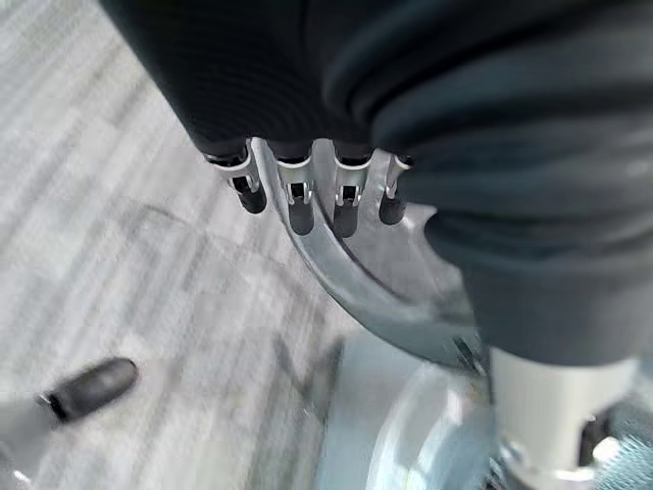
Q1. Quick sanity check: point x=544, y=96 more than 9.7 centimeters out from the camera?
A1. No.

Q2. Can you tell how far point x=563, y=462 is from the camera? Tell me briefly.
A2. About 6.4 centimeters from the camera.

Q3. So is point x=427, y=203 further from the camera than 3 centimeters, would you say?
A3. Yes.

Q4. What's the as-the-crow-flies distance from point x=563, y=462 to point x=50, y=35? Tell me briefly.
A4. Straight line: 86.6 centimeters.

Q5. how far away is point x=389, y=194 from the camera in this shot
Tell me briefly.
A5. About 14.6 centimeters.

Q6. For this image, determine the depth of point x=50, y=35. Tell me briefly.
A6. That's 56.0 centimeters.

Q7. Who is nearer to the camera, point x=475, y=343 or point x=230, y=46? Tell me briefly.
A7. Should be point x=230, y=46.

